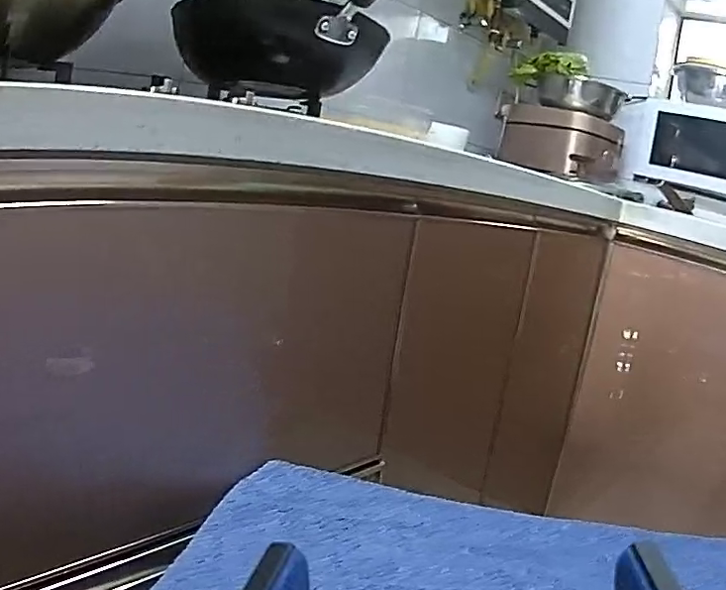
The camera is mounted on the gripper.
Question: Along the viewing direction, how far away is pixel x=288, y=180? Report lengths in cm. No need to be exact. Tell me briefly.
Answer: 54 centimetres from the camera.

Question: What's the z-distance of pixel x=468, y=237 from the camera? Report lengths in cm. No need to be exact. Tell me briefly.
Answer: 77 centimetres, roughly.

Question: Under 280 centimetres from the camera, pixel x=632, y=39? True or false?
Answer: True

